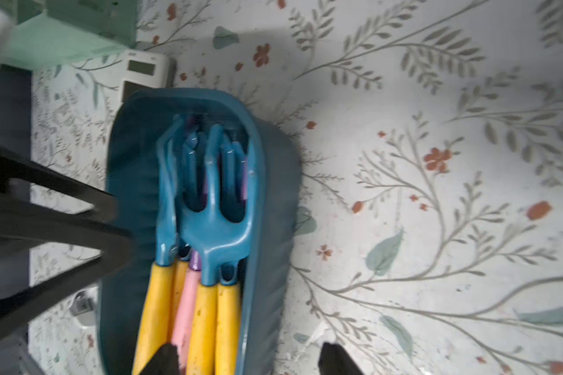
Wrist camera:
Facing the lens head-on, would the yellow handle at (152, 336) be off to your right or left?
right

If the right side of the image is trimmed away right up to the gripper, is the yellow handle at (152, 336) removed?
no

